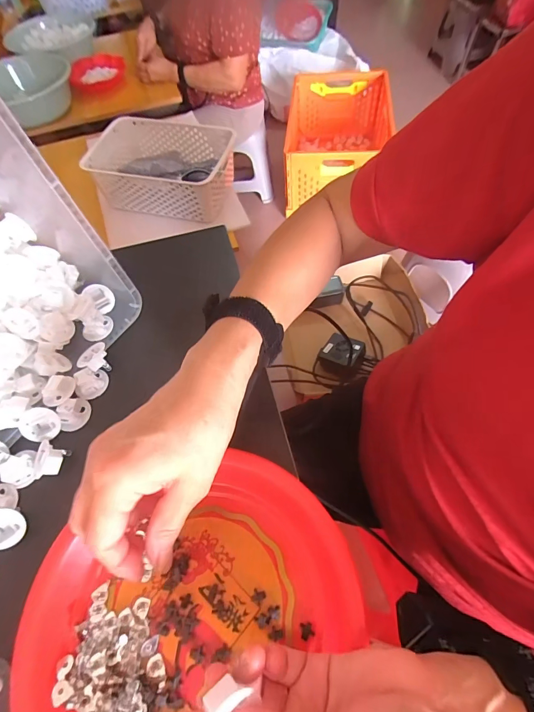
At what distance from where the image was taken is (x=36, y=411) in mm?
327

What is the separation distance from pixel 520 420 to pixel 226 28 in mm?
1430

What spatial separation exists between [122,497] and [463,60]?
2.92 metres

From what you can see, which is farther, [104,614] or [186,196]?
[186,196]

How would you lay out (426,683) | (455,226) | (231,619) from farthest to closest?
(231,619) → (455,226) → (426,683)

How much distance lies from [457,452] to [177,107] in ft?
4.63

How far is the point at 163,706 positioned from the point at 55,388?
26.0 cm

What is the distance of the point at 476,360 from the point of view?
0.24 meters

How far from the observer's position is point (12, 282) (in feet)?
1.15

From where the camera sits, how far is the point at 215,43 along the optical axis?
45.33 inches

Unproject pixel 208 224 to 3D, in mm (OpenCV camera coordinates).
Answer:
(-136, -307, 831)

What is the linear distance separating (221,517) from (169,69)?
1.39 metres

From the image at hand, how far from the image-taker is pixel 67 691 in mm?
237

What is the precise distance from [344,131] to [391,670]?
2164 mm

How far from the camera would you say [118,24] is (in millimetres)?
1973

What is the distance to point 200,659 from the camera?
24.5 centimetres

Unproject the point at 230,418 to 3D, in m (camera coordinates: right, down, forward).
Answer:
(-0.023, 0.039, 0.223)

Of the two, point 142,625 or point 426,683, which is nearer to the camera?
point 426,683

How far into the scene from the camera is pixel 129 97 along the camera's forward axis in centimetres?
124.1

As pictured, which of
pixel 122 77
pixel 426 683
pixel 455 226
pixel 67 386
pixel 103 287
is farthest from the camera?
pixel 122 77

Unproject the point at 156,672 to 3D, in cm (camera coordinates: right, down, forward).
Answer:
(-7.7, 22.0, 24.8)

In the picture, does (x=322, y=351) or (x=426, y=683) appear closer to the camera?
(x=426, y=683)

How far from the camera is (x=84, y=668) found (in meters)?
0.25
